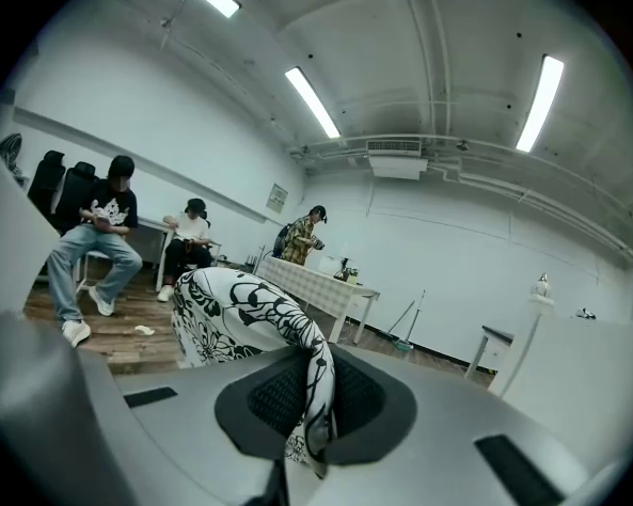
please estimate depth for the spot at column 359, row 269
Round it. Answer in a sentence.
The camera is 2.9 m from the spot at column 359, row 269.
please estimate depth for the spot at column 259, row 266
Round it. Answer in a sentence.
The camera is 1.7 m from the spot at column 259, row 266.
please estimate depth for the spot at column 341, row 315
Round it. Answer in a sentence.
The camera is 1.1 m from the spot at column 341, row 315.
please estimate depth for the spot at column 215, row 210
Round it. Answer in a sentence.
The camera is 2.5 m from the spot at column 215, row 210.
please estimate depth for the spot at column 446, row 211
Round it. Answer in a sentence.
The camera is 2.3 m from the spot at column 446, row 211.
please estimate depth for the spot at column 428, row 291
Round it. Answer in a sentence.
The camera is 2.2 m from the spot at column 428, row 291.
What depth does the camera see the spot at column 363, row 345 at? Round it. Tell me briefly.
1.9 m.
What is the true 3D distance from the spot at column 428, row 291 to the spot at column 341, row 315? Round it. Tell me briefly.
Straight line: 2.0 m.
